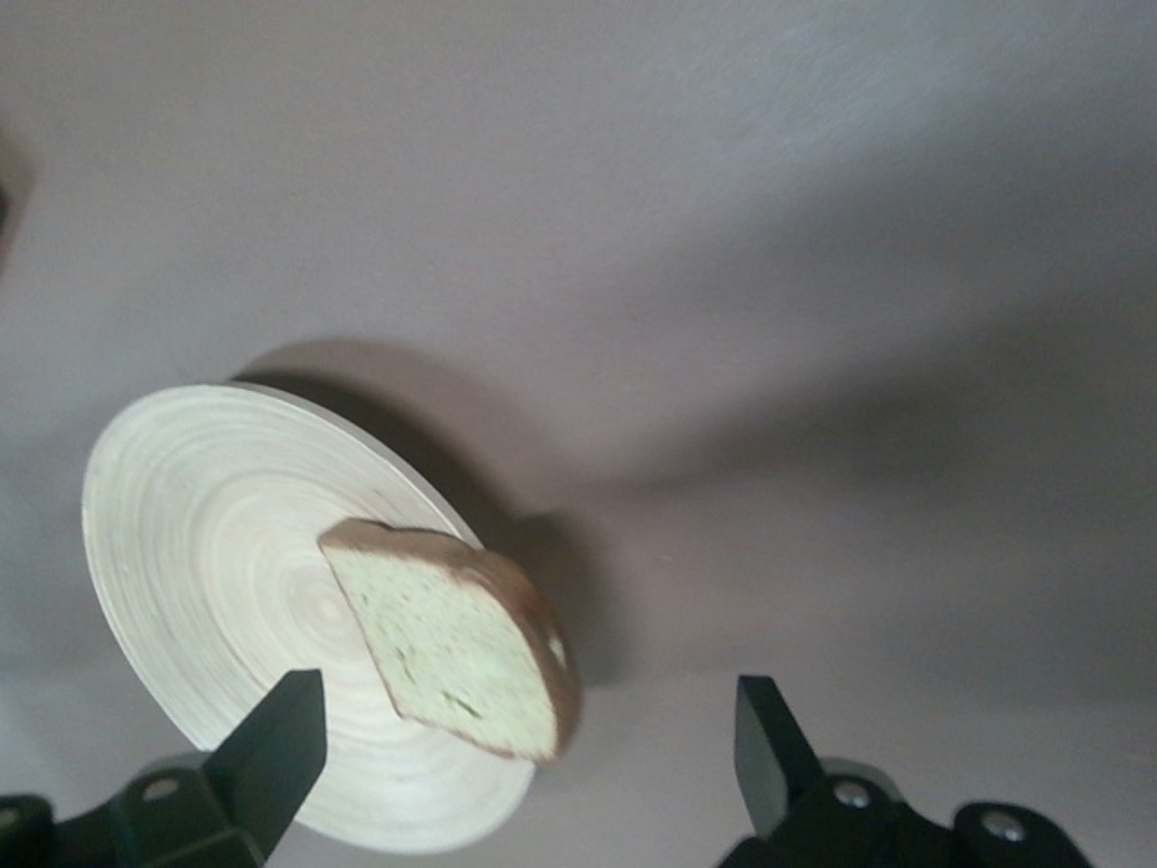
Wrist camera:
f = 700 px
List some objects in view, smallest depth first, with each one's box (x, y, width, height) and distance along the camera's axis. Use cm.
- bread slice: [318, 519, 262, 244], 31.0 cm
- white round plate: [83, 385, 450, 469], 39.7 cm

